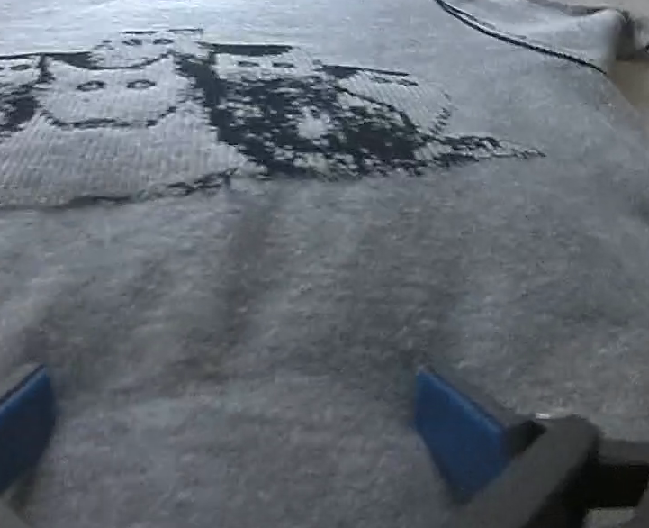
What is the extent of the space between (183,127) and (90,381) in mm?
118

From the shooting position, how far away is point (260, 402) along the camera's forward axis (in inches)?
5.81

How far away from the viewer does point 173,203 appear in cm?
20.1

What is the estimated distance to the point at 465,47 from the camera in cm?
34.2

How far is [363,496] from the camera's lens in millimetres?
132

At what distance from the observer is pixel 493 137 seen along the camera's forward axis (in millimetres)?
254

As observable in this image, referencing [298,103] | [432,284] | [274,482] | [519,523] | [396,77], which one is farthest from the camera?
[396,77]

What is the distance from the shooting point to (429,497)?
133mm

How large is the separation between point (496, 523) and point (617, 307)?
0.125 meters

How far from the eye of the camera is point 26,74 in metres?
0.274

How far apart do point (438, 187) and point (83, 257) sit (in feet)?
0.380

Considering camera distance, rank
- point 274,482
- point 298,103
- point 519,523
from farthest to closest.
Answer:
point 298,103 → point 274,482 → point 519,523

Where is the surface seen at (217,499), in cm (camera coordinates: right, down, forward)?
(-2.0, 4.7, 12.7)

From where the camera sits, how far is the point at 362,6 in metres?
0.387

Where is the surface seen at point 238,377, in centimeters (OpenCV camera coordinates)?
(-1.9, 2.6, 15.2)

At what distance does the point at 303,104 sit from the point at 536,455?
202 millimetres

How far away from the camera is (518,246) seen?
0.199 meters

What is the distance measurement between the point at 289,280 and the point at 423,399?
0.053 metres

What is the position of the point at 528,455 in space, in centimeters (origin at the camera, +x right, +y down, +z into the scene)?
(2.9, 2.7, 9.0)

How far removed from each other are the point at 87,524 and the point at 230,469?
0.103 ft

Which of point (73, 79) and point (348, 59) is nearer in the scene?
point (73, 79)

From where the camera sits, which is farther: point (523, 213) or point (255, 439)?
point (523, 213)

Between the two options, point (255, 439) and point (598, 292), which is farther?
point (598, 292)
